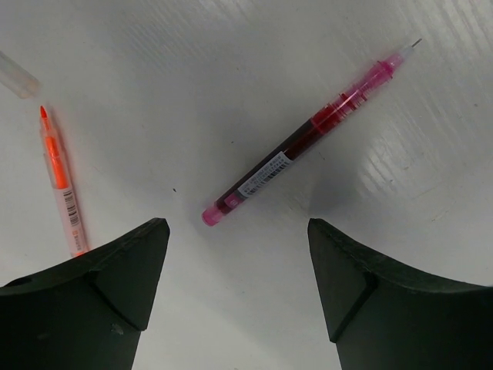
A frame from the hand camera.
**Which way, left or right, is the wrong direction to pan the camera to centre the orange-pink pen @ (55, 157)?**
right

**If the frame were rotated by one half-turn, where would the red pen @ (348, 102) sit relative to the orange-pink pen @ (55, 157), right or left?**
left

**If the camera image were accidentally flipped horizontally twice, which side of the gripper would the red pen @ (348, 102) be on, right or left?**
right

